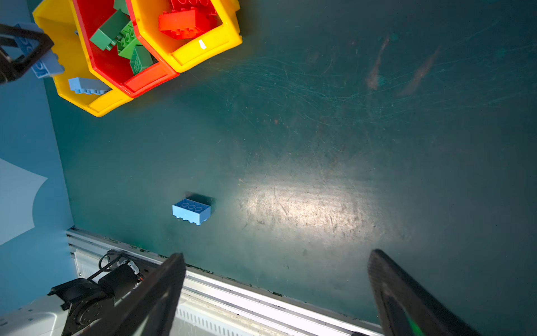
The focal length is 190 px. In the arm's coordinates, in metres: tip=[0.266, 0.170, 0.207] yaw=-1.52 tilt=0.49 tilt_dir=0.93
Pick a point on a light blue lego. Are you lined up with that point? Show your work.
Light blue lego: at (189, 210)
Spot straight below the gripper: (318, 173)
Error right in the image ≈ -0.217 m
Error up in the image ≈ -0.076 m
Image right, in the arm's axes = (cos(yaw), sin(yaw)) = (cos(-1.52), sin(-1.52)) = (0.051, -0.999)
Image up, in the arm's axes = (-sin(yaw), cos(yaw)) = (0.999, 0.051)
Move = error right × image right + error up × image up = -0.217 × (0.051, -0.999) + (-0.076) × (0.999, 0.051) = (-0.087, 0.213) m
New position = tip + move = (0.266, 0.170) + (-0.087, 0.213) = (0.179, 0.383) m
Distance to move = √((-0.087)² + 0.213²) = 0.230 m
Lined up (within 0.02 m)? 0.230 ≥ 0.02, so no
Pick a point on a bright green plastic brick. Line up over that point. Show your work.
Bright green plastic brick: at (129, 41)
Spot straight below the gripper: (318, 173)
Error right in the image ≈ -0.292 m
Error up in the image ≈ 0.186 m
Image right, in the arm's axes = (cos(yaw), sin(yaw)) = (cos(-1.52), sin(-1.52)) = (0.051, -0.999)
Image up, in the arm's axes = (-sin(yaw), cos(yaw)) = (0.999, 0.051)
Move = error right × image right + error up × image up = -0.292 × (0.051, -0.999) + 0.186 × (0.999, 0.051) = (0.171, 0.301) m
New position = tip + move = (0.266, 0.170) + (0.171, 0.301) = (0.437, 0.471) m
Distance to move = √(0.171² + 0.301²) = 0.346 m
Lined up already (within 0.02 m)? 0.346 ≥ 0.02, so no
